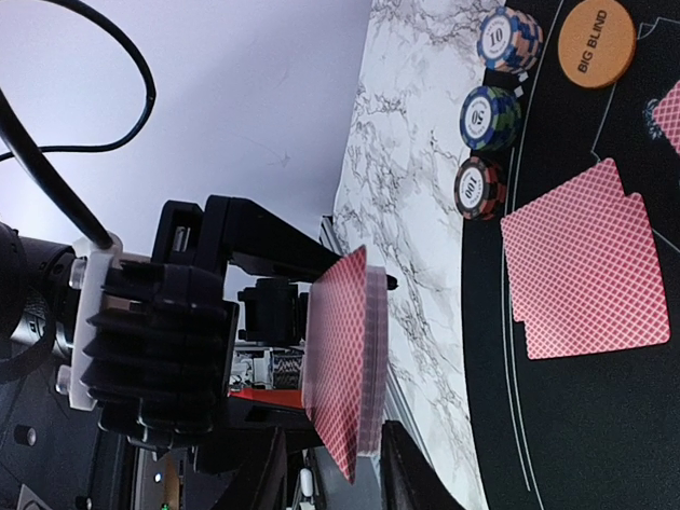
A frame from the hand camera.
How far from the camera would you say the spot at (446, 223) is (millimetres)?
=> 282 mm
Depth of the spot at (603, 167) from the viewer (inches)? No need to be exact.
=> 5 in
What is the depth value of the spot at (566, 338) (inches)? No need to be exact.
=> 6 in
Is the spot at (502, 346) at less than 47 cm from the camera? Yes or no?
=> Yes
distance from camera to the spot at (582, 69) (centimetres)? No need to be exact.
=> 14 cm
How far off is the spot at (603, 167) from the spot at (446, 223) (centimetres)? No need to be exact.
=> 15 cm
